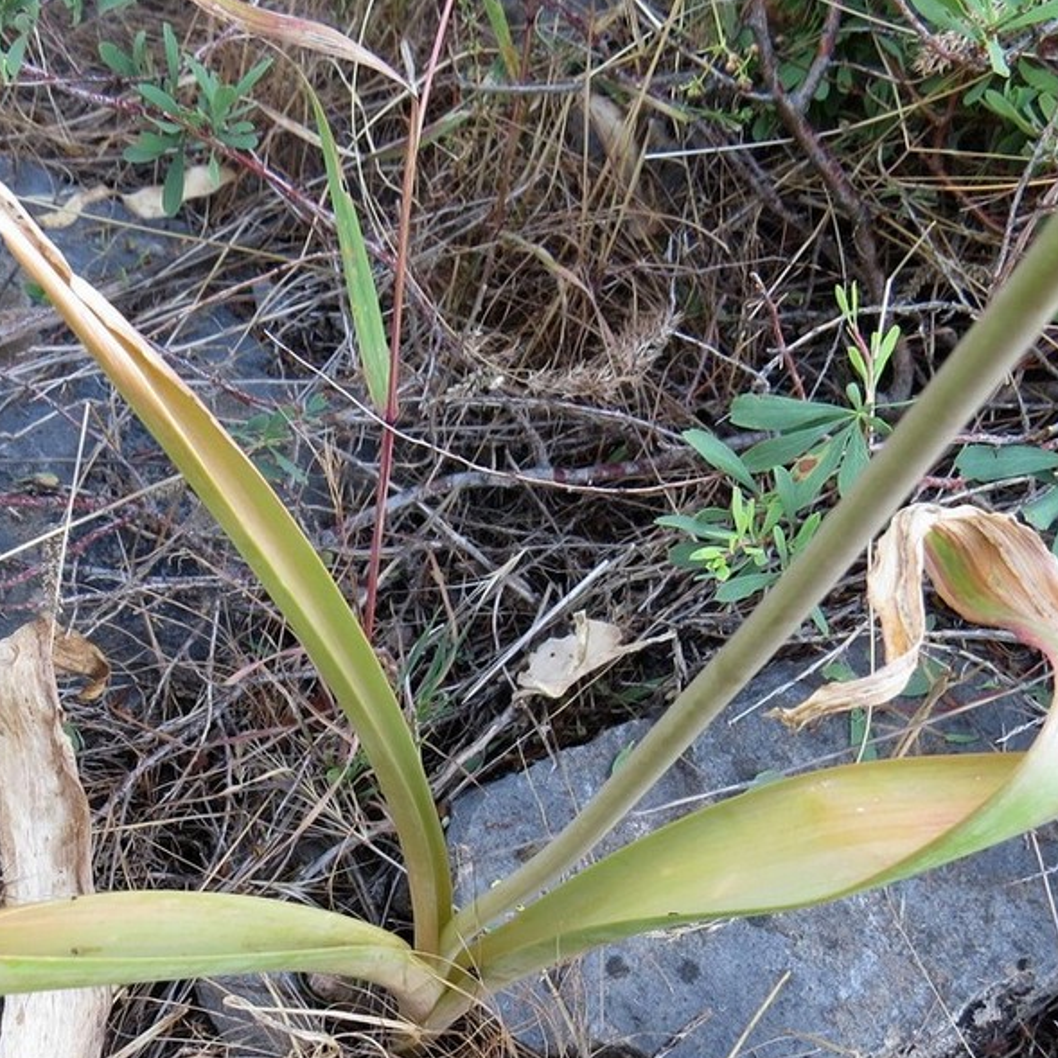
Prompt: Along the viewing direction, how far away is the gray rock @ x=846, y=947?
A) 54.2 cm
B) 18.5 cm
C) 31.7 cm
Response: A) 54.2 cm

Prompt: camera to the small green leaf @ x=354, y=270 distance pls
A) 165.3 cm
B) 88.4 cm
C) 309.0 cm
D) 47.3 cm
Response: D) 47.3 cm

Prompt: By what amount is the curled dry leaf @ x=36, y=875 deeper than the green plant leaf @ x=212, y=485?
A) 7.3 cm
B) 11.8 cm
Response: B) 11.8 cm

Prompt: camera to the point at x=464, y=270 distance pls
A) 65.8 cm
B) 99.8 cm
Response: A) 65.8 cm

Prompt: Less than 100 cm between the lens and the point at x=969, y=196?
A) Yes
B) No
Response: A) Yes

